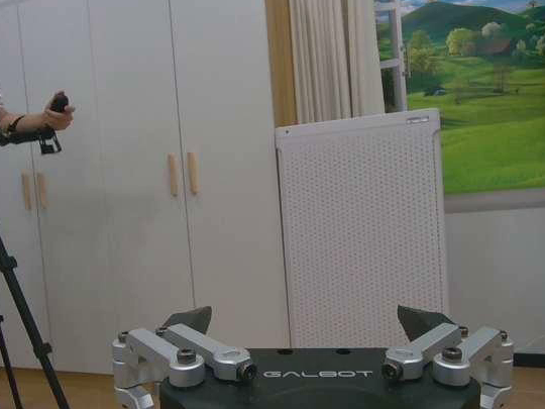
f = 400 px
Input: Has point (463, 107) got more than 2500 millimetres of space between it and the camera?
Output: no
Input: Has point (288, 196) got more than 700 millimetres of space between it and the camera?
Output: yes
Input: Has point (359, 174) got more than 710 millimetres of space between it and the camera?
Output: yes
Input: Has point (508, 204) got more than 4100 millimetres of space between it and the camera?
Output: no
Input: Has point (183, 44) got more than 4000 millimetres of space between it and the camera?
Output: no
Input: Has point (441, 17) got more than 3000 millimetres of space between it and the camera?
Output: no
